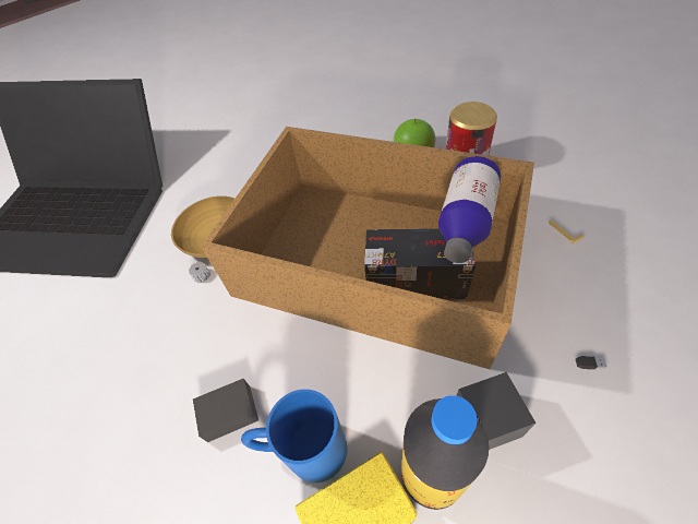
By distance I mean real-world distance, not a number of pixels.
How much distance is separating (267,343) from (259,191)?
22.3 centimetres

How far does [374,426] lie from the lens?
48.9 cm

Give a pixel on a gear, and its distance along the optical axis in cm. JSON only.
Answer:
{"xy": [199, 272], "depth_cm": 62.8}

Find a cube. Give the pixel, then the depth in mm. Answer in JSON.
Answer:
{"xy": [498, 408], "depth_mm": 432}

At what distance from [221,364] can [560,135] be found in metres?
0.716

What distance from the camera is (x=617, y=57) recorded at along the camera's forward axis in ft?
2.997

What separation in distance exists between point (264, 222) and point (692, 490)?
2.013 feet

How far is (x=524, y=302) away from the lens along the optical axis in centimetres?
56.9

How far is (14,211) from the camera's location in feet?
2.507

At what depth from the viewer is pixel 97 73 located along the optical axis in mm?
1091

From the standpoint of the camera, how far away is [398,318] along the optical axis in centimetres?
49.3

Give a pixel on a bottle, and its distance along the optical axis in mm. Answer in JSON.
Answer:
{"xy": [444, 453], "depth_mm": 301}

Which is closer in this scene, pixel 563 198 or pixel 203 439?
pixel 203 439

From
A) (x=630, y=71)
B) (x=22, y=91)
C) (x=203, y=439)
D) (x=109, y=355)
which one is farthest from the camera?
(x=630, y=71)

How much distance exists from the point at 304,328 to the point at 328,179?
275 millimetres

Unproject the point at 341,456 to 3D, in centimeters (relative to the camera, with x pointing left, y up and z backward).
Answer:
(0.8, -21.1, -44.5)

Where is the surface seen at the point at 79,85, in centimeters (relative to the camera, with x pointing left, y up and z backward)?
(47.2, 30.8, -71.7)

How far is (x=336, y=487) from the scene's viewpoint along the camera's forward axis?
16.46 inches

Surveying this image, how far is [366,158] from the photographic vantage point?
25.50 inches

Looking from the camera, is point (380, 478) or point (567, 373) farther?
point (567, 373)
